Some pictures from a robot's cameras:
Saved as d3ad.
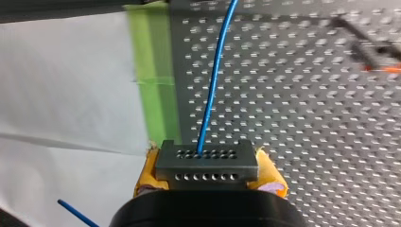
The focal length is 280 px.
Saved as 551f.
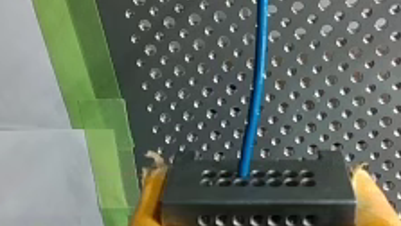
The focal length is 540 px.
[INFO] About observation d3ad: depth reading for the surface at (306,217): 43 centimeters
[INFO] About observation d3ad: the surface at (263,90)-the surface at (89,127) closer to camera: the surface at (263,90)
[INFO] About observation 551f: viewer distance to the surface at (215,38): 42 centimeters
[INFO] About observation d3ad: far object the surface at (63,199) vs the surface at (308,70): the surface at (63,199)
